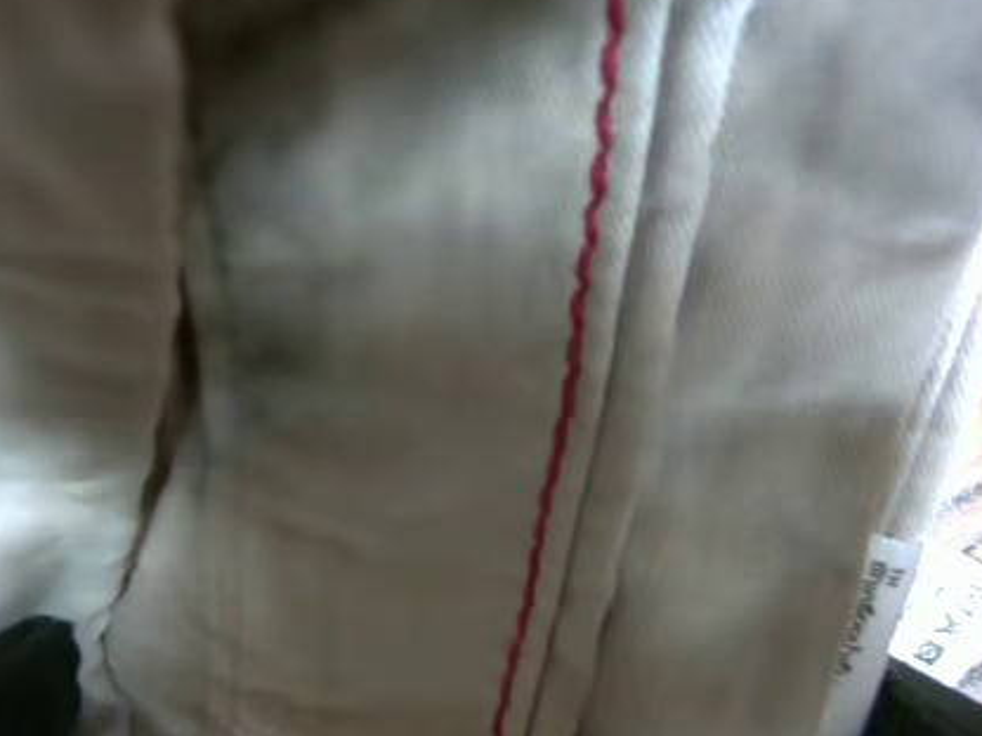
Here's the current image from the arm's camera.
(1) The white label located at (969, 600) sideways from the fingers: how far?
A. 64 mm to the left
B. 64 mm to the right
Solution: B
